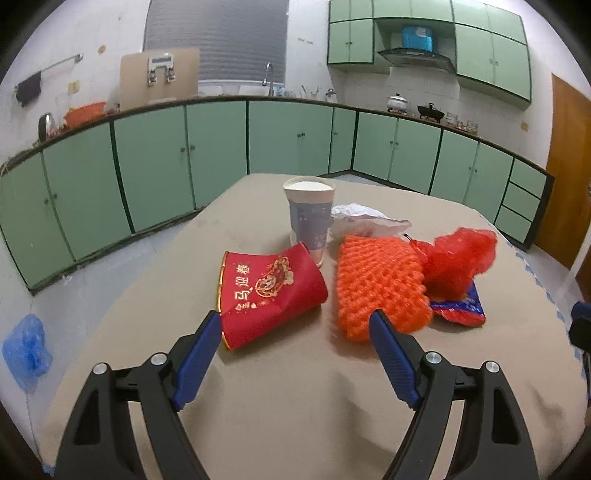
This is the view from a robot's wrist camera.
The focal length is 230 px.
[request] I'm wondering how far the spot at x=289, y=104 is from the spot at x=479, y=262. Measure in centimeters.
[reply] 172 cm
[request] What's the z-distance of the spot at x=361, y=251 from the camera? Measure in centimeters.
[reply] 19 cm
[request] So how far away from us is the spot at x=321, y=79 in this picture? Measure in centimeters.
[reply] 208 cm
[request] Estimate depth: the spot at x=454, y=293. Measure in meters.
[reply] 0.16 m
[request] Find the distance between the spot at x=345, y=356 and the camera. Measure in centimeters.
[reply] 14 cm
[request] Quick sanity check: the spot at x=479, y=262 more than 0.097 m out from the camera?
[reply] yes
